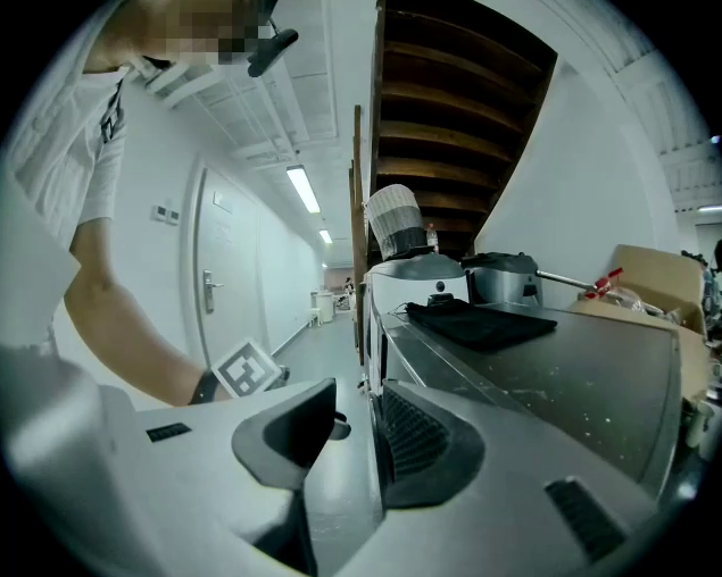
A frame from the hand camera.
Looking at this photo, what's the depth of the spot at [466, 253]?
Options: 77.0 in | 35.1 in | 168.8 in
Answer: 77.0 in
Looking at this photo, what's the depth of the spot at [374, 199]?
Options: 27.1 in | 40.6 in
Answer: 40.6 in
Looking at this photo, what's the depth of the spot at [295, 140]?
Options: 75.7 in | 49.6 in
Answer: 49.6 in
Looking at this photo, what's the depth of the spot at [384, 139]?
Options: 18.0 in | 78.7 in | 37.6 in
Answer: 37.6 in
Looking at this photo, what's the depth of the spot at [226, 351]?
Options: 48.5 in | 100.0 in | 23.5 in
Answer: 48.5 in
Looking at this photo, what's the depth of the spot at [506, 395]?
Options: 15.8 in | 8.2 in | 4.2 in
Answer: 4.2 in
